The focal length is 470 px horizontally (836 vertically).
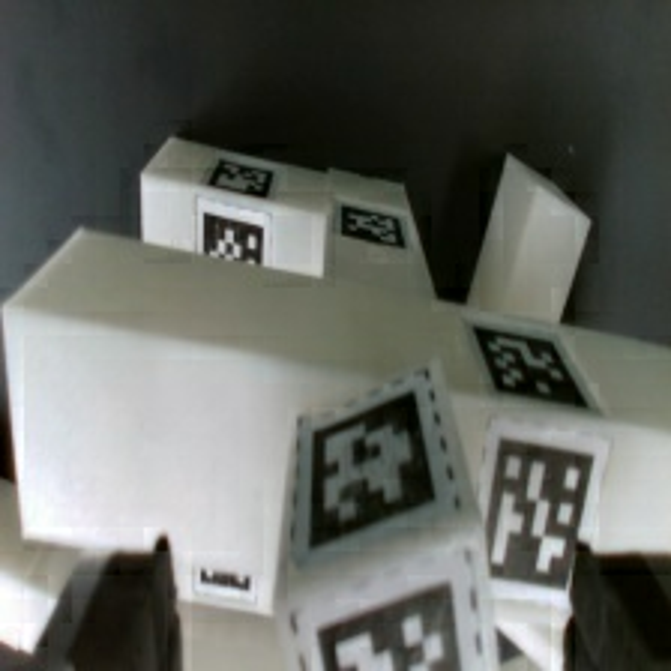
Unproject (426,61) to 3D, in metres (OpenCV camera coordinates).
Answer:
(0.032, -0.056, 0.175)

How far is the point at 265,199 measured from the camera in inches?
6.17

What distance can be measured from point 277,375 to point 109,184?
0.124 metres

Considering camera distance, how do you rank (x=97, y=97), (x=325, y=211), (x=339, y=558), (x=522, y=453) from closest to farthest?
(x=339, y=558), (x=522, y=453), (x=325, y=211), (x=97, y=97)

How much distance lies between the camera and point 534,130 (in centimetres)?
18.2

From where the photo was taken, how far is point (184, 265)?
0.112m

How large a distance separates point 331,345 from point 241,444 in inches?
0.86

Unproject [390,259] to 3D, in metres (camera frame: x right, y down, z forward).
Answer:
(0.015, -0.012, 0.139)

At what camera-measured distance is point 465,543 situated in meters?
0.065

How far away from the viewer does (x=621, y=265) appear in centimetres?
19.4

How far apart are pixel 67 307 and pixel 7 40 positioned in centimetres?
11.8

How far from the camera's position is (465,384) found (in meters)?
0.097

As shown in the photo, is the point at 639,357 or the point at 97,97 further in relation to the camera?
the point at 97,97

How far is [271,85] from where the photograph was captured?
0.177 metres

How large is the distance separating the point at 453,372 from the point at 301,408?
0.032m

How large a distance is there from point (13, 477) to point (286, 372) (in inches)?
7.16

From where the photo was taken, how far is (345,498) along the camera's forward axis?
0.076 metres

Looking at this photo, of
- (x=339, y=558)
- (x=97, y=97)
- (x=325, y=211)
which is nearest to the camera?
(x=339, y=558)

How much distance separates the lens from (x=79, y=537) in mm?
102

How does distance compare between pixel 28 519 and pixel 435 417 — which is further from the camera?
pixel 28 519

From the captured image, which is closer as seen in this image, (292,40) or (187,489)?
(187,489)

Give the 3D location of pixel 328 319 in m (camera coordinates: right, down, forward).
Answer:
(-0.003, -0.001, 0.106)

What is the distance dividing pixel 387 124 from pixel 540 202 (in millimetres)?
57
